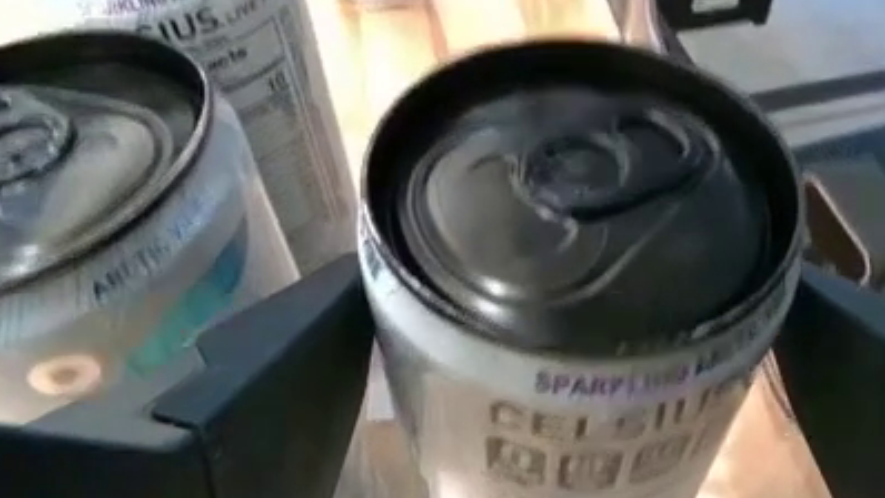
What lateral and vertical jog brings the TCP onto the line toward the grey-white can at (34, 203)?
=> 68 millimetres left / 21 millimetres up
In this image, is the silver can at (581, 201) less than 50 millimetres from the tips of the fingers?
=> Yes
